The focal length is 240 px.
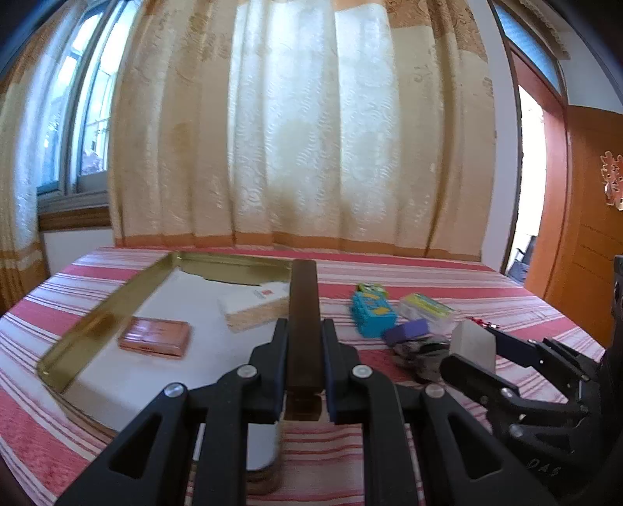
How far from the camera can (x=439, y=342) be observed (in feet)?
0.692

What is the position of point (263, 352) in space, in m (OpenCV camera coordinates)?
(-0.017, 0.035, 0.091)

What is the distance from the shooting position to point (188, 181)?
46.4 cm

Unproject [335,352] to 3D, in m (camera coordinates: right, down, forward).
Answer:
(0.012, 0.035, 0.091)

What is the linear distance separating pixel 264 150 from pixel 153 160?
10.07 inches

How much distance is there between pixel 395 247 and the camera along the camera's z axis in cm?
60.4

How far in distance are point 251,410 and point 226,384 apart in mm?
12

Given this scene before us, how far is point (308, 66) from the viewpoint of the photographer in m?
0.392

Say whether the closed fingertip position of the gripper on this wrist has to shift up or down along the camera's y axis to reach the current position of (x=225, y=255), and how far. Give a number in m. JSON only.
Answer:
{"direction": "up", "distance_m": 0.051}

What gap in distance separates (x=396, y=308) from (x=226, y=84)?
0.554 meters

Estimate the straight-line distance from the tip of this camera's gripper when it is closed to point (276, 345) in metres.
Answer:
0.037

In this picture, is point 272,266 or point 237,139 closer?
point 272,266

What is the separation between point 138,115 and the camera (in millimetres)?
359

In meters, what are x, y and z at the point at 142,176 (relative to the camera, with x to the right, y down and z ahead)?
(-0.371, -0.205, 0.424)

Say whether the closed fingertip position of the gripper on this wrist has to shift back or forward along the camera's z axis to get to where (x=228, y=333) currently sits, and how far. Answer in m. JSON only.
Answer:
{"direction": "forward", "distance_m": 0.111}

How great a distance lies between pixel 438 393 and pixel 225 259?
333 millimetres

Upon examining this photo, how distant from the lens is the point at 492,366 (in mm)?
115

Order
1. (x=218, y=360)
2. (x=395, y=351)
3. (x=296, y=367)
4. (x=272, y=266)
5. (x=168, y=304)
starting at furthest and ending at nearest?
(x=272, y=266) → (x=168, y=304) → (x=395, y=351) → (x=218, y=360) → (x=296, y=367)

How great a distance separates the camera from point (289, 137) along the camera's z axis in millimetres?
475

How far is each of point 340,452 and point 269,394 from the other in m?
0.114

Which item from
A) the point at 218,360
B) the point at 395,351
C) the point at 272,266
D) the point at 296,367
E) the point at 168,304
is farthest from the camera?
the point at 272,266

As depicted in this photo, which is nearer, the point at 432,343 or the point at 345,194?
the point at 432,343

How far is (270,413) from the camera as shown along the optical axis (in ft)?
0.213

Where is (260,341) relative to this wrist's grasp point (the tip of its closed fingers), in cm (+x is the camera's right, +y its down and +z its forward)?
(-4.6, 4.4, 10.6)

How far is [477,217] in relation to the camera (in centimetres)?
58.8

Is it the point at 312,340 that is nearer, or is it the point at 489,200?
the point at 312,340

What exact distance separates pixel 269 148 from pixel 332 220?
22.8 centimetres
